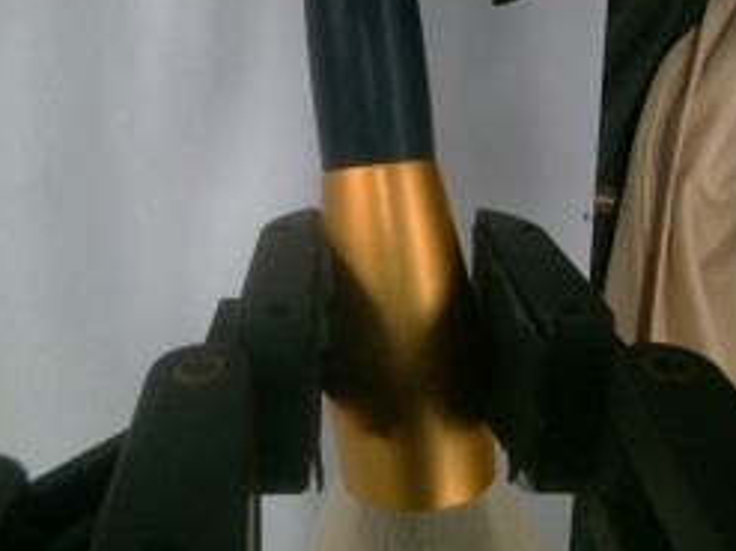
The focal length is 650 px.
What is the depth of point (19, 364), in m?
0.165
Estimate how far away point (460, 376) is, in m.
0.081
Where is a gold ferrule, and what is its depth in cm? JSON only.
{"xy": [403, 358], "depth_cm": 8.0}
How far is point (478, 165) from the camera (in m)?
0.193
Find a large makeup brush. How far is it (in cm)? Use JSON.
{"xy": [421, 442], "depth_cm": 8.0}
